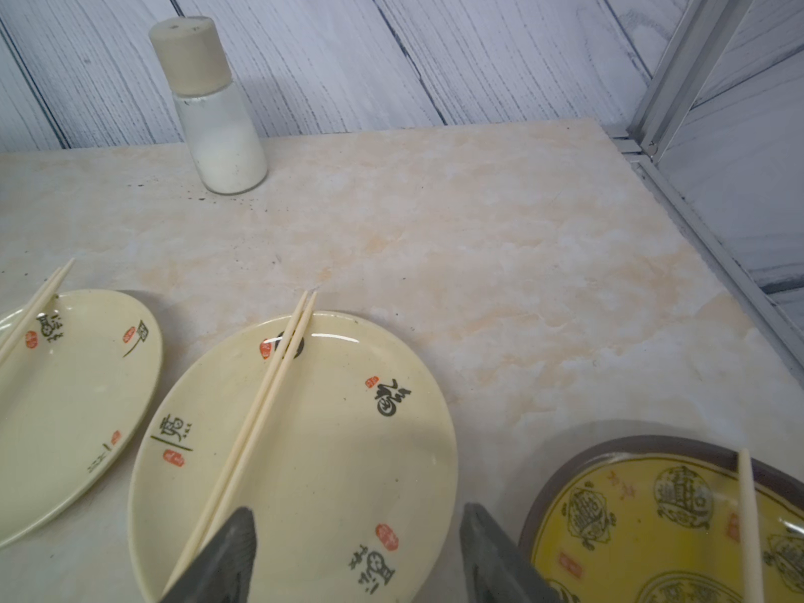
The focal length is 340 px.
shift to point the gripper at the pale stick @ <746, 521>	Right by 5.7 inches and down by 1.3 inches.
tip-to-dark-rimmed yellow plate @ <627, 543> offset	Right by 4.2 inches, down by 1.9 inches and forward by 0.9 inches.
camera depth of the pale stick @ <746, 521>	5.0 inches.
